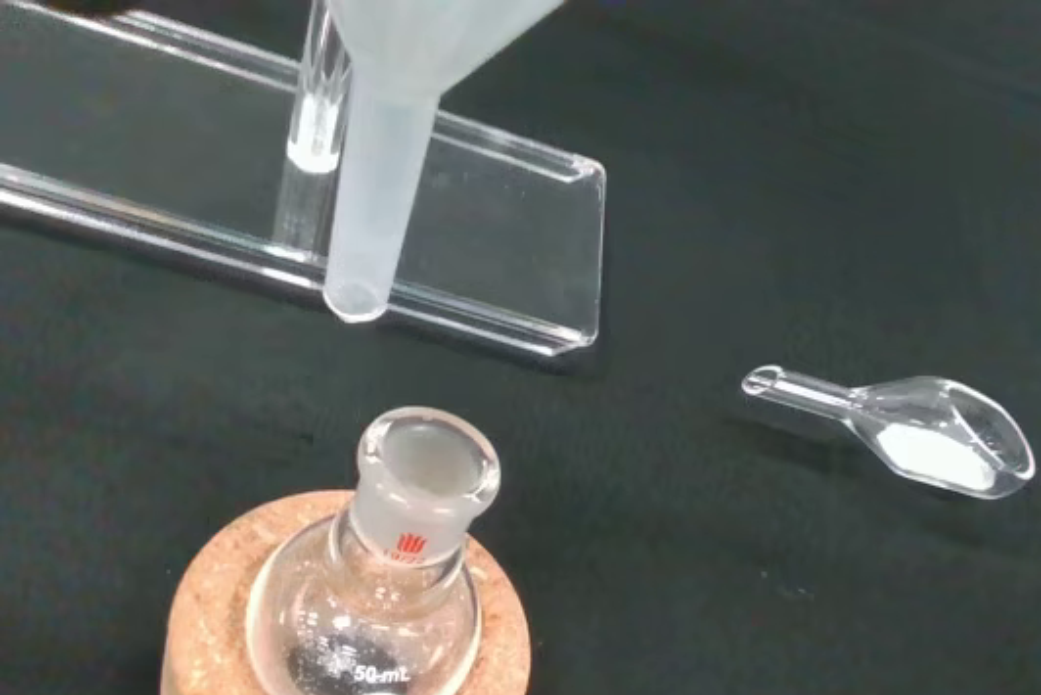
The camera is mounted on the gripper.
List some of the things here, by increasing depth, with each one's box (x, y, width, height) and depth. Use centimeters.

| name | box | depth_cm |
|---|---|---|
| clear acrylic stand | [0, 0, 605, 356] | 37.1 |
| glass weighing funnel | [742, 364, 293, 135] | 40.2 |

